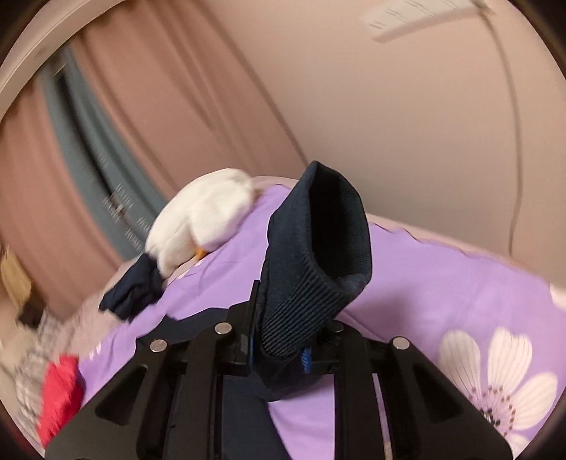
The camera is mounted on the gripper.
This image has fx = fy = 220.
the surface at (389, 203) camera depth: 97.5cm
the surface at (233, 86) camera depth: 112.4cm
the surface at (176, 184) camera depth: 117.9cm
